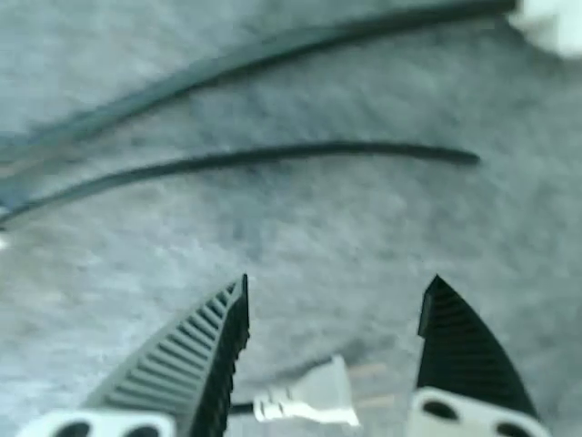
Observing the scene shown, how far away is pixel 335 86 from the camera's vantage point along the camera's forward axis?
0.110 meters

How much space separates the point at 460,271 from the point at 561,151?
1.96 inches

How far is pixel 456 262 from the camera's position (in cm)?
14.4

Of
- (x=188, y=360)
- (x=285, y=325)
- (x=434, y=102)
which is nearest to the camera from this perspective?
(x=188, y=360)

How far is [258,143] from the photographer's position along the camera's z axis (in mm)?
116

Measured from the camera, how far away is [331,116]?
11.3cm

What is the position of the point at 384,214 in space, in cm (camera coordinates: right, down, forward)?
(3.1, -0.2, 13.2)

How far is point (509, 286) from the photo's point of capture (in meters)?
0.152

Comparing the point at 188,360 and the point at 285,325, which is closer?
the point at 188,360

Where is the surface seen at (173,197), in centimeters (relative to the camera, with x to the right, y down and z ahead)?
(-3.4, -0.7, 12.1)

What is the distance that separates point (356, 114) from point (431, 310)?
5.6 cm

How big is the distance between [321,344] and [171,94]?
0.105 metres

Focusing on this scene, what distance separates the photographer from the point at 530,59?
0.112 metres

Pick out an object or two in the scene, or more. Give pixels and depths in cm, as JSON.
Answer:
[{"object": "loose two-prong plug", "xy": [309, 400], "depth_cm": 15.7}]

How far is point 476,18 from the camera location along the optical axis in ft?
0.331

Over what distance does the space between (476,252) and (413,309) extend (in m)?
0.030

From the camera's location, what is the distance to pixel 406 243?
0.453 feet

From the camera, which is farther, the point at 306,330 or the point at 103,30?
the point at 306,330
